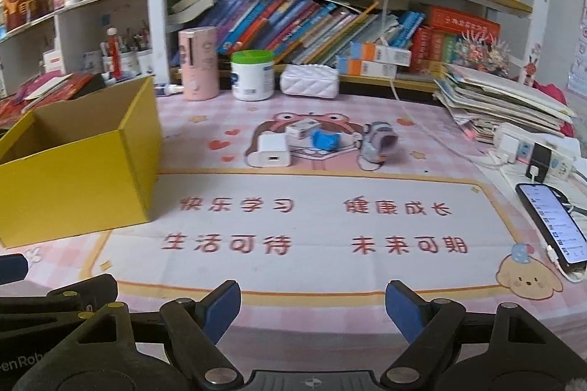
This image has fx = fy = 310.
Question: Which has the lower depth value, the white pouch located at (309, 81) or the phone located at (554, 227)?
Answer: the phone

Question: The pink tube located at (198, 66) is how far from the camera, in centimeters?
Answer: 59.2 centimeters

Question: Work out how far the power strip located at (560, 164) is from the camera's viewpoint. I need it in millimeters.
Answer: 440 millimeters

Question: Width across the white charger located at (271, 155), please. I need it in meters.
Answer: 0.045 meters

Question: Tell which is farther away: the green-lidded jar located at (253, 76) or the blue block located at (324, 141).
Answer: the green-lidded jar

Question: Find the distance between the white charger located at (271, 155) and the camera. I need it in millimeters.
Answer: 424 millimeters

